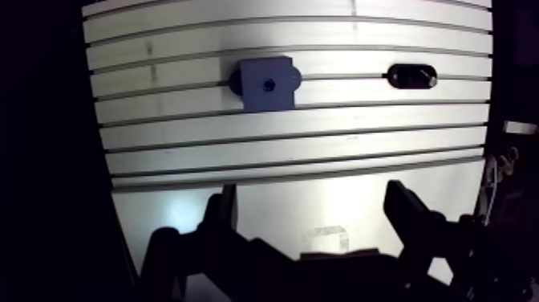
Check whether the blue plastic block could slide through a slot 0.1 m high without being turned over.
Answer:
yes
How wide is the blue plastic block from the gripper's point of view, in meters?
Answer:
0.076 m
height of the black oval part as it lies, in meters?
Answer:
0.038 m
